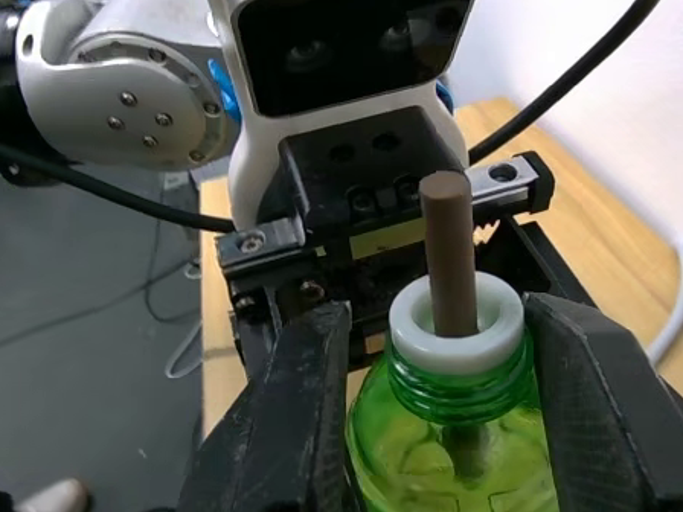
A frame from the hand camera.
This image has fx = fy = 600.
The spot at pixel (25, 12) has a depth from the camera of 8.4 in.
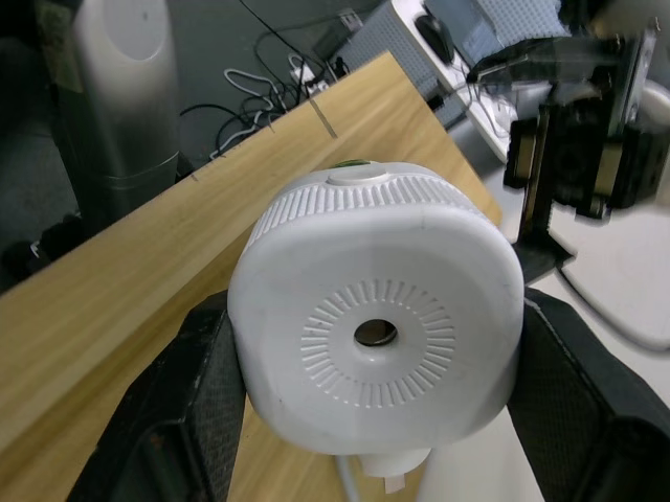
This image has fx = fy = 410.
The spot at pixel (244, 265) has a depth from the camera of 3.0 in.
